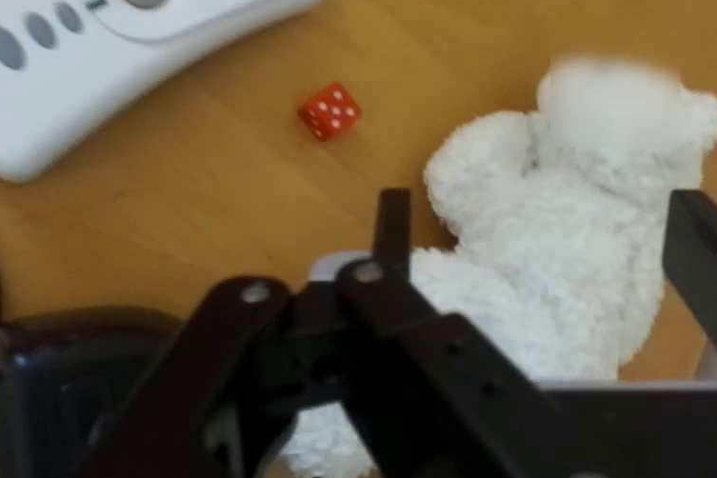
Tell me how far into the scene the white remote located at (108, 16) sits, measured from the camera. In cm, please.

Estimated at 20 cm.

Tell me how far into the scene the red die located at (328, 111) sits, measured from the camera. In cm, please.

Estimated at 25 cm.

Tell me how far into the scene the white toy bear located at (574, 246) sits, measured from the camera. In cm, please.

Estimated at 24 cm.

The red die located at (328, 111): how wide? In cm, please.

Close to 2 cm.

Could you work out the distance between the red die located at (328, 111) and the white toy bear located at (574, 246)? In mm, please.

That's roughly 99 mm.

